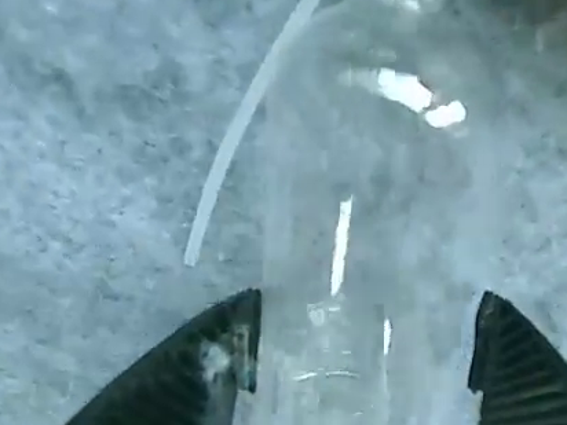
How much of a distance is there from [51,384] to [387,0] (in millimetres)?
125

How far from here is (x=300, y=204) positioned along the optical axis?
0.449 ft

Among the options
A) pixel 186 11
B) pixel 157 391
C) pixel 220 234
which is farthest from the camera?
pixel 220 234

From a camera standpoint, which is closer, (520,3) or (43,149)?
(520,3)

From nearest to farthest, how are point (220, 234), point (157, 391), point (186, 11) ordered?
point (157, 391) → point (186, 11) → point (220, 234)

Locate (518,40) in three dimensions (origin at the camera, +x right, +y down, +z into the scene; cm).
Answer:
(4.6, -3.4, 11.9)

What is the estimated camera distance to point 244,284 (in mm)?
147

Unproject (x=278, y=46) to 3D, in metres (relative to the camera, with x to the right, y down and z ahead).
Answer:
(-0.001, -0.033, 0.123)

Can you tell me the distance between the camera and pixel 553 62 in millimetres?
120

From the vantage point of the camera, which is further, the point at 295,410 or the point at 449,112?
the point at 295,410

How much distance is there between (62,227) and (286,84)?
6.2cm

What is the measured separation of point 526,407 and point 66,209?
10.3cm

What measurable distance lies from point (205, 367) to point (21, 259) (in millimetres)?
66

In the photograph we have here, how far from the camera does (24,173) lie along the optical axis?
0.14 metres

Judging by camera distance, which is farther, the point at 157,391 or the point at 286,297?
the point at 286,297

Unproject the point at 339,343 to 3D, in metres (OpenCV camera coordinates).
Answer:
(0.013, 0.030, 0.143)

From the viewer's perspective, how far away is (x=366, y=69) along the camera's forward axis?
0.402ft

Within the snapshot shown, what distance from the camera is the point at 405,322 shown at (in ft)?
0.48

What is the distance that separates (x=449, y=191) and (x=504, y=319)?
3.2 centimetres

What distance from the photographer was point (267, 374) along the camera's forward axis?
149mm

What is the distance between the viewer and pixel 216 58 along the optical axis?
0.410 ft

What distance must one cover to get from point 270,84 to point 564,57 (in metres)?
0.06

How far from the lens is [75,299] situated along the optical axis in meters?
0.15
